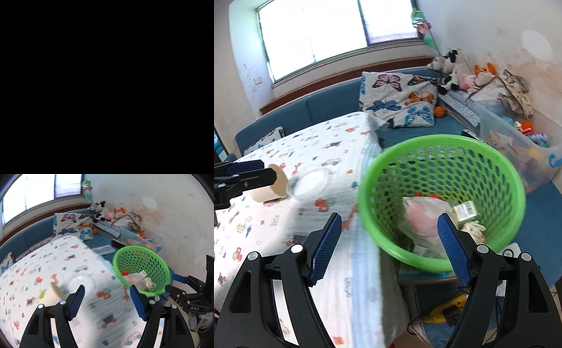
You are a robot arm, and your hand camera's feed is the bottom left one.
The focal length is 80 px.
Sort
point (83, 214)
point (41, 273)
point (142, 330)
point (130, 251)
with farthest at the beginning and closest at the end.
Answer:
1. point (83, 214)
2. point (130, 251)
3. point (41, 273)
4. point (142, 330)

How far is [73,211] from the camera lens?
107.2 cm

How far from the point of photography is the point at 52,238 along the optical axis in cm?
93.3

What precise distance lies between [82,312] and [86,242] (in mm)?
916

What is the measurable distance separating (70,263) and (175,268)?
1.026 metres

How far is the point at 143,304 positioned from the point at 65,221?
1.171 meters

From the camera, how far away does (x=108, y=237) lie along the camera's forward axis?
3.632 ft

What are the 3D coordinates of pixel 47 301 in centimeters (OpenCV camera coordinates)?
(-13.6, 8.3, 13.9)

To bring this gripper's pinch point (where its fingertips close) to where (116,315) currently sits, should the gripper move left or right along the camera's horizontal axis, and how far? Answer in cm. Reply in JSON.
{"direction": "right", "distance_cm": 2.7}

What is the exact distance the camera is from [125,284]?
25.1 cm

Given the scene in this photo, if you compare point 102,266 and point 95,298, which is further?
point 102,266

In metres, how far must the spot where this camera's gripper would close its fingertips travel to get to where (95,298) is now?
0.115

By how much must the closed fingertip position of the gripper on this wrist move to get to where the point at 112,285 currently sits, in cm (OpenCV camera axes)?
(1.8, 2.9, 12.4)

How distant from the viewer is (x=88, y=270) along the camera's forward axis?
11.56 inches

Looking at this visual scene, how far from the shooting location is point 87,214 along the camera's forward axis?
3.481ft

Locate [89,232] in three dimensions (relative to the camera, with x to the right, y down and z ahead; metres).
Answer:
(-0.236, -0.438, 1.047)

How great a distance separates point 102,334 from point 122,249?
33.9 centimetres

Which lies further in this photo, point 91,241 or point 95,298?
point 91,241

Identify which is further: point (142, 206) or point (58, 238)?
point (58, 238)

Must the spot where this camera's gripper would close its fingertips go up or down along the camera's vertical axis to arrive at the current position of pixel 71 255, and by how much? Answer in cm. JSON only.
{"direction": "up", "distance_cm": 8.0}

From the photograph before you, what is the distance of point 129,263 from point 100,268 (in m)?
0.225

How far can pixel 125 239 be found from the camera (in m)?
0.821

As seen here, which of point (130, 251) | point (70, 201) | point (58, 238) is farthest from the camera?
point (70, 201)

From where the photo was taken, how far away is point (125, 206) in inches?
34.99

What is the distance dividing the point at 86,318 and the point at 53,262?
0.879 ft

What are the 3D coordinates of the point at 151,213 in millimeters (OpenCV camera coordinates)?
(501, -574, 683)

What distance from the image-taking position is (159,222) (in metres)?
0.670
